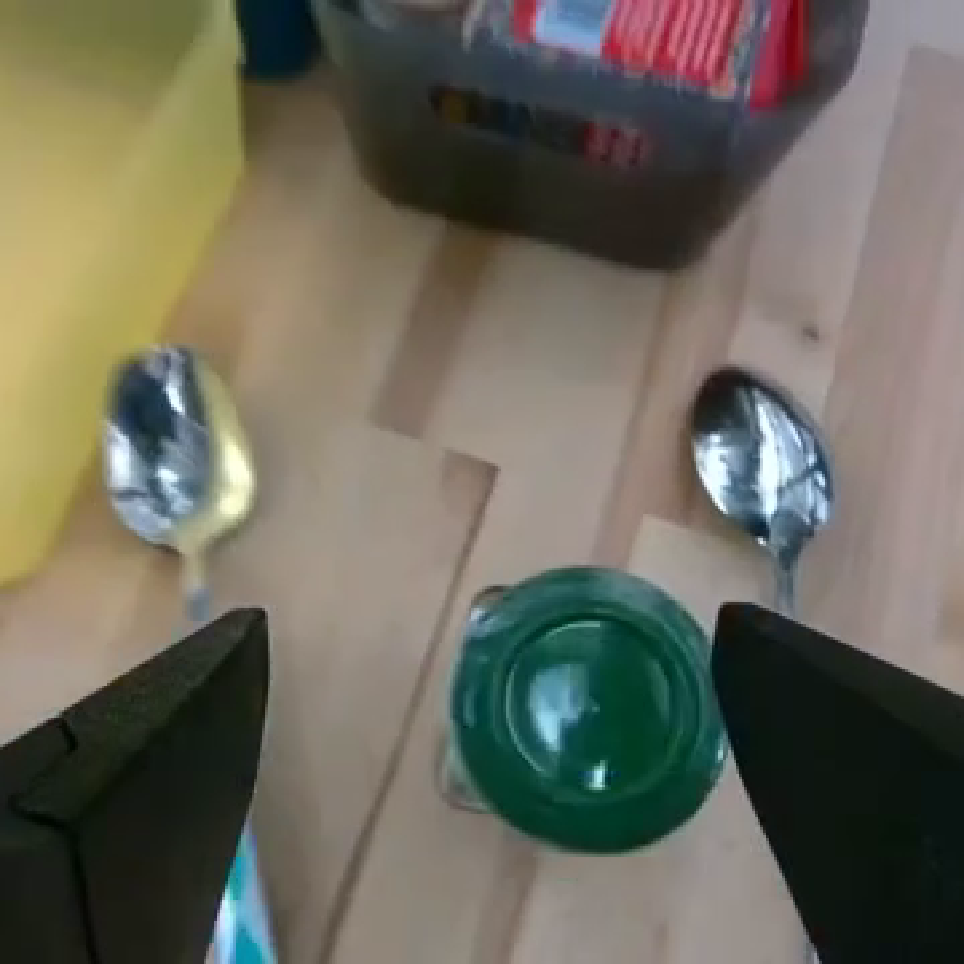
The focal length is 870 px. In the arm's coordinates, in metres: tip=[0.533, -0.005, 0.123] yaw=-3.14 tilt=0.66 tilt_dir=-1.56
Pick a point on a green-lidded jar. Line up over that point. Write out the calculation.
Green-lidded jar: at (587, 748)
Going straight down, the gripper lands at: (482, 665)
Error right in the image ≈ 0.016 m
Error up in the image ≈ -0.013 m
Image right, in the arm's axes = (cos(yaw), sin(yaw)) = (cos(-3.14), sin(-3.14)) = (-1.000, -0.002)
Image up, in the arm's axes = (-sin(yaw), cos(yaw)) = (0.002, -1.000)
Move = error right · image right + error up · image up = 0.016 · (-1.000, -0.002) + (-0.013) · (0.002, -1.000) = (-0.016, 0.013) m
Target = tip + move = (0.533, -0.005) + (-0.016, 0.013) = (0.517, 0.008) m
Length of the move = √((-0.016)² + 0.013²) = 0.021 m
Already lined up (within 0.02 m)? 0.021 ≥ 0.02, so no
